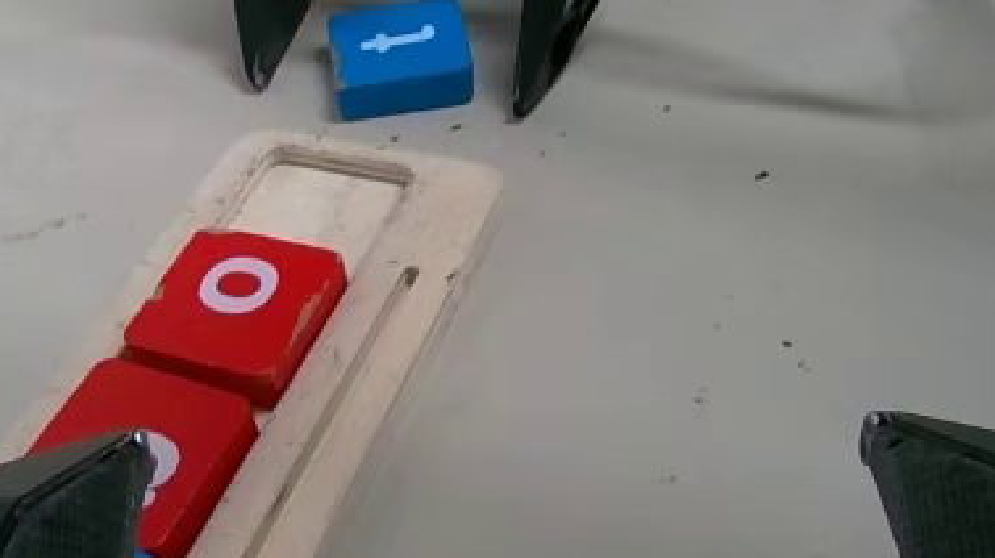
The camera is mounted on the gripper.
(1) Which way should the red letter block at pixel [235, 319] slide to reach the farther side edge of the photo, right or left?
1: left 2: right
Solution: 2
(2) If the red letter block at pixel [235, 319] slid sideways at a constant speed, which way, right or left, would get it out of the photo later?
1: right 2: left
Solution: 1
